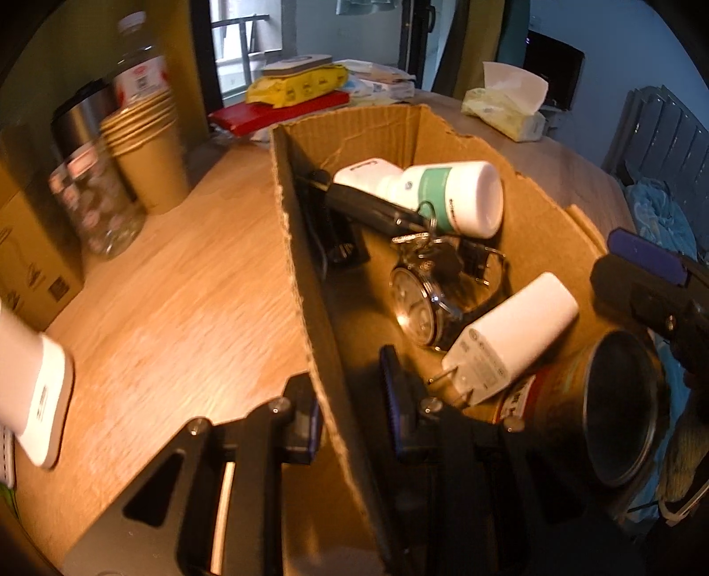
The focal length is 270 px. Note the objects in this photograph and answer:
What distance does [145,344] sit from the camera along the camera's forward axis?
0.434 ft

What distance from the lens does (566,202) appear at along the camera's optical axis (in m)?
0.23

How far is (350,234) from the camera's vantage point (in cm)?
16.6

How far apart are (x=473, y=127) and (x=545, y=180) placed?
0.487 feet

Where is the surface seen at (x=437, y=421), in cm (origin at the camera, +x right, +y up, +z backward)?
(2.6, -4.1, -7.2)

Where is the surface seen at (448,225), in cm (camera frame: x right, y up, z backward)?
(5.2, 3.2, -13.7)

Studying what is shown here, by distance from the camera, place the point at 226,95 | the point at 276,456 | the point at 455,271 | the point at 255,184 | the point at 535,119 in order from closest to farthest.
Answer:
the point at 276,456 < the point at 455,271 < the point at 255,184 < the point at 535,119 < the point at 226,95

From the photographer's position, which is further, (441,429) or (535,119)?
(535,119)

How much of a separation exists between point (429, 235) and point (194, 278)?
0.498ft

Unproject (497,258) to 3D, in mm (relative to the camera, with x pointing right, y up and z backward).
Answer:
(80, 15, -135)

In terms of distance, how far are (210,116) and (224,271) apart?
0.28 m

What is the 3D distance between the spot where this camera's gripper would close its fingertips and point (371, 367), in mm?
12

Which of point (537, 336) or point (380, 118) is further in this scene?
point (380, 118)

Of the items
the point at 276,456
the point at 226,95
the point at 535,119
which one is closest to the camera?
the point at 276,456

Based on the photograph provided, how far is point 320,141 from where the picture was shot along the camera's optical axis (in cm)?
18.7

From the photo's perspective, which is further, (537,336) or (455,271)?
(455,271)

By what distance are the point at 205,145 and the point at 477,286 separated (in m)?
0.37

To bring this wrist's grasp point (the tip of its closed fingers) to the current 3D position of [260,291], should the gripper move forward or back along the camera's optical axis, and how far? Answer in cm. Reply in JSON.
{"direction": "forward", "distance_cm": 2.6}

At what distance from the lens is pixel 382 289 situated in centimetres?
16.0

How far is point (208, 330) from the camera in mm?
141

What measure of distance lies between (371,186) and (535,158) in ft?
0.97

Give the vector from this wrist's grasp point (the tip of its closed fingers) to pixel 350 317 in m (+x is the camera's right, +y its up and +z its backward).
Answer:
(-0.001, 0.018, -0.018)

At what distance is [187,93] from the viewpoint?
0.755ft

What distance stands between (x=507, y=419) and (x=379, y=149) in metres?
0.21

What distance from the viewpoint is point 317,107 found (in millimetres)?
305

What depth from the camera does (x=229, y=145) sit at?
0.29 m

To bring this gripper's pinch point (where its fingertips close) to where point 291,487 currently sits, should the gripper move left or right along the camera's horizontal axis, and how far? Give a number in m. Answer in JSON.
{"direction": "left", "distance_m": 0.026}
